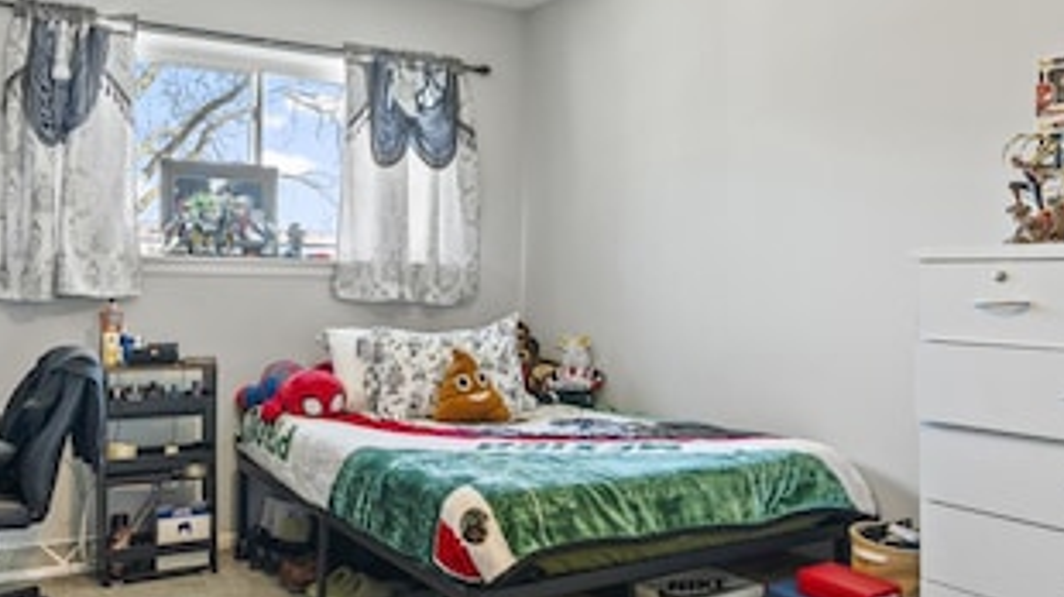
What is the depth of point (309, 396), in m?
3.805
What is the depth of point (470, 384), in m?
3.796
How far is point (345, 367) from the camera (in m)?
3.980
